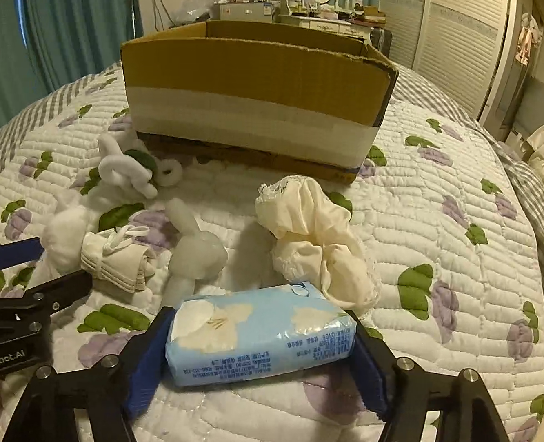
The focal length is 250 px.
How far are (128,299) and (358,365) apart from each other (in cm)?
13.4

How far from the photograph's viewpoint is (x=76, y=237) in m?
0.129

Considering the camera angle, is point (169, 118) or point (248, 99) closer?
point (248, 99)

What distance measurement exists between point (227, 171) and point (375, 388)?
190 millimetres

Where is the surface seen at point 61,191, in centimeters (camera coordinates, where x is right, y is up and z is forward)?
(-23.2, 4.0, 20.6)

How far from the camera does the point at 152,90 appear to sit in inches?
6.53

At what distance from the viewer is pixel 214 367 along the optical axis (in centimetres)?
7.7

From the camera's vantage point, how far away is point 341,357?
89mm

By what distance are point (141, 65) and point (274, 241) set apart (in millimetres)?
171

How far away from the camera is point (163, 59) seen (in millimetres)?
145

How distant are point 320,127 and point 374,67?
0.200 ft

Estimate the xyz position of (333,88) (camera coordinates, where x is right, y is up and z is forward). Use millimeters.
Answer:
(42, 89, 150)

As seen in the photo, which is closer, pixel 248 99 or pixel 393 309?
pixel 393 309

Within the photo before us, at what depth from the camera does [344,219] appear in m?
0.139

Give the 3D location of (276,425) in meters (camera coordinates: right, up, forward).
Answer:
(0.003, -0.079, 0.075)

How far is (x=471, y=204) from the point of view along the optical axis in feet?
0.673

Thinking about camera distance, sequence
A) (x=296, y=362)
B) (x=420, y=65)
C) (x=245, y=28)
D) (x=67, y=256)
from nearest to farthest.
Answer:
(x=296, y=362)
(x=67, y=256)
(x=245, y=28)
(x=420, y=65)

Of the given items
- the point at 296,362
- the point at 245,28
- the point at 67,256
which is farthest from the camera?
the point at 245,28

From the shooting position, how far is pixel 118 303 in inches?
5.13

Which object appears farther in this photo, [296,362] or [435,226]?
[435,226]

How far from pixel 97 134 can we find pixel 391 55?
2.725 meters

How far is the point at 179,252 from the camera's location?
13.7cm

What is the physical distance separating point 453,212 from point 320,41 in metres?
0.252
